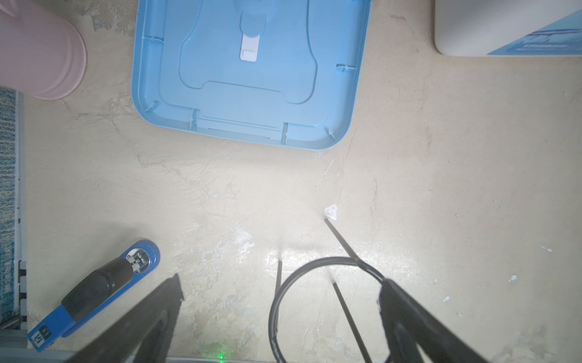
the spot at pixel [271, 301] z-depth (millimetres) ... 247
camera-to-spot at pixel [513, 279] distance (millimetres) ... 240
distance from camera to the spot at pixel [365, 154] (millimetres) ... 238
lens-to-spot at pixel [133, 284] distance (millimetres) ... 242
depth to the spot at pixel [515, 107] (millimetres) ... 233
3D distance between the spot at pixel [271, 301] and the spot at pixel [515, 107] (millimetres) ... 354
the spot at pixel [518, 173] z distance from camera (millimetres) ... 235
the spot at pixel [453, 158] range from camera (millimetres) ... 236
